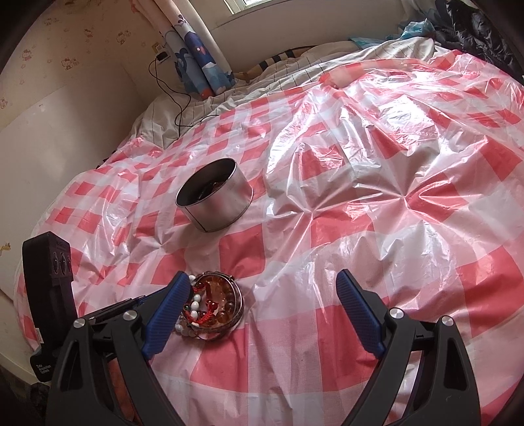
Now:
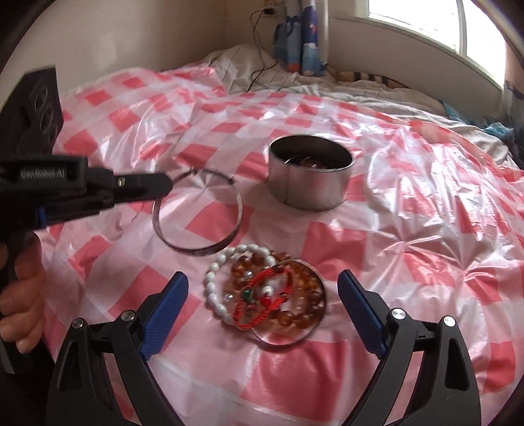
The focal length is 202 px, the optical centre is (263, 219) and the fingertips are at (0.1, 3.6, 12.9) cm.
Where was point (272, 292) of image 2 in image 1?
[197, 304]
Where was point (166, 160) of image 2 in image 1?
[131, 238]
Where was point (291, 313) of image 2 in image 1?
[215, 314]
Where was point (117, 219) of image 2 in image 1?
[114, 297]
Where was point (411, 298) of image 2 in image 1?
[307, 266]
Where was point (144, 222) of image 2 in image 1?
[128, 291]
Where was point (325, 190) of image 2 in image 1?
[226, 205]
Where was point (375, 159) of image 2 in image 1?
[276, 143]
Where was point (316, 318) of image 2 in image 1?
[232, 312]
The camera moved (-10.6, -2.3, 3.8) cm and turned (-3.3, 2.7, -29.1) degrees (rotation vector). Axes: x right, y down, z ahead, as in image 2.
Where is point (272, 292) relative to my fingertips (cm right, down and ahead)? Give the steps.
Match in image 1: (197, 304)
Lens distortion: too large to triangulate
Estimated depth ≈ 13.7 cm
Right of the camera ≈ 0.7 cm
Down from the camera ≈ 5.1 cm
Offset = (right, down, depth) − fingertips = (0.7, 5.1, 13.7) − (0.1, 3.6, 12.9) = (0.6, 1.5, 0.8) cm
Would closing now pinch that exact spot? maybe
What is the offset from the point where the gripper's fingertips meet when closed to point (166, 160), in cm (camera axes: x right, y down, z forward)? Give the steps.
Match in image 1: (131, 238)
Lens distortion: too large to triangulate
Estimated depth ≈ 29.6 cm
Right of the camera ≈ -15.9 cm
Down from the camera ≈ -9.9 cm
Offset = (right, down, depth) − fingertips = (-15.9, -9.9, 29.6) − (0.1, 3.6, 12.9) = (-16.0, -13.5, 16.7) cm
Would closing now pinch that exact spot? no
